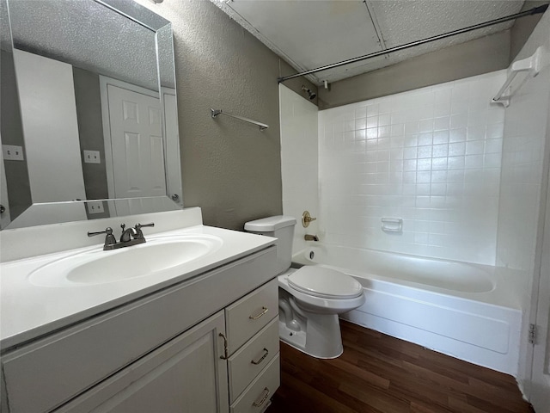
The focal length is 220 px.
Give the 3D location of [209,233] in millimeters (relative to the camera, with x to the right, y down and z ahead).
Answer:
(-310, 128, 1025)

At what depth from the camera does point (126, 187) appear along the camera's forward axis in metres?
0.95

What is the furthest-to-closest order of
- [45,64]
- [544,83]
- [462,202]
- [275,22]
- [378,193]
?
[378,193] > [462,202] > [275,22] > [544,83] > [45,64]

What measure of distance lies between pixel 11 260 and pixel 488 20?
2762 millimetres

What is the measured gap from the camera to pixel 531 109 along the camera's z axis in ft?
3.80

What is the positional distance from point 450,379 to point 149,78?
7.16 feet

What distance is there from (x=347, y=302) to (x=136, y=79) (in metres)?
1.54

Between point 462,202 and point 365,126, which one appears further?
point 365,126

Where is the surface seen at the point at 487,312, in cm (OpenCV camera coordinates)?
(120, 60, 123)

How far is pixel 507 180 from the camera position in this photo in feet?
4.90

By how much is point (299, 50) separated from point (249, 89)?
55 cm

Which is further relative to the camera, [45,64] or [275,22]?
[275,22]

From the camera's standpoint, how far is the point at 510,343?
3.89ft

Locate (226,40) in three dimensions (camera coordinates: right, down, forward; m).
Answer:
(-0.30, -1.04, 1.36)

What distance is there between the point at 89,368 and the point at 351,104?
2.52 meters

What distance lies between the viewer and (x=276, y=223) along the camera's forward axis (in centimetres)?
145

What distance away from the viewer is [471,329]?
1.27 m

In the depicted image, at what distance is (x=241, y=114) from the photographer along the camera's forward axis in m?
1.50

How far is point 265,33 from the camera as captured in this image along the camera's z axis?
151 centimetres

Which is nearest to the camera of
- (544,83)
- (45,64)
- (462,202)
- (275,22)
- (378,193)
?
(45,64)

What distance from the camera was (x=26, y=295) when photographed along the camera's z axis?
0.47 meters

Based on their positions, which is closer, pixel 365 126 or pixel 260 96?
pixel 260 96

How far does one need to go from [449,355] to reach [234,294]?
148 centimetres
